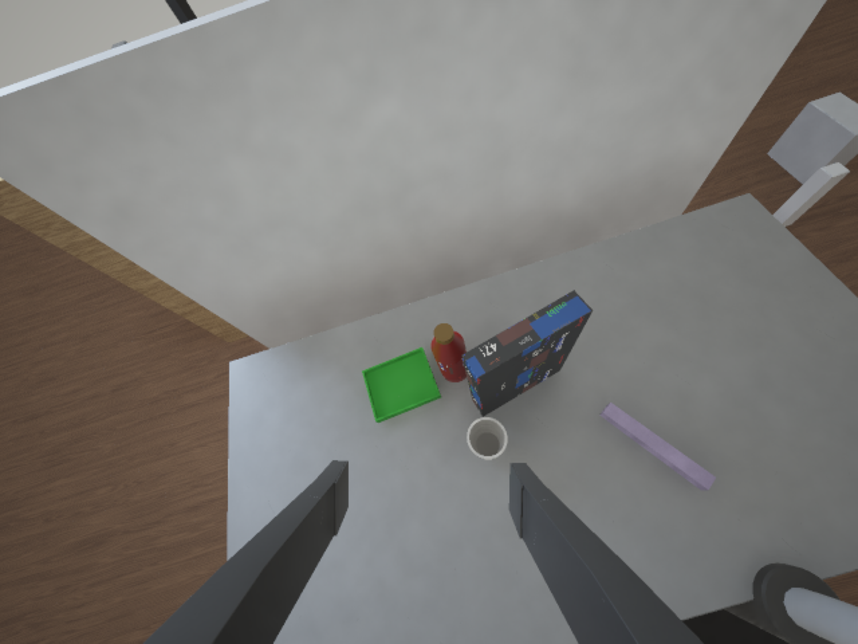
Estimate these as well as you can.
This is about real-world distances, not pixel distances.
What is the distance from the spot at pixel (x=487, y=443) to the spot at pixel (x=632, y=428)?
0.233 m
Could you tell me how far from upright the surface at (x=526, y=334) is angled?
90°
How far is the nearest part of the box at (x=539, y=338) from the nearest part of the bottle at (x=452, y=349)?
0.042 m
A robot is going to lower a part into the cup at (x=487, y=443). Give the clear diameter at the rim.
0.053 m
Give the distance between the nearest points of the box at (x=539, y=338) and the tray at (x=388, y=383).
0.058 m
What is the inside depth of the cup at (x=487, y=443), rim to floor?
0.085 m
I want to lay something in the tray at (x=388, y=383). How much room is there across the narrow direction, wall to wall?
0.097 m
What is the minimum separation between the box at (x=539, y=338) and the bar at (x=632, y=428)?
0.094 m
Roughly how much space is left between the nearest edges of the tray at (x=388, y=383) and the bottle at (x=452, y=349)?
0.016 m
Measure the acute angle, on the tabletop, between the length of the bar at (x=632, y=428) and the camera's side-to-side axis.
44°
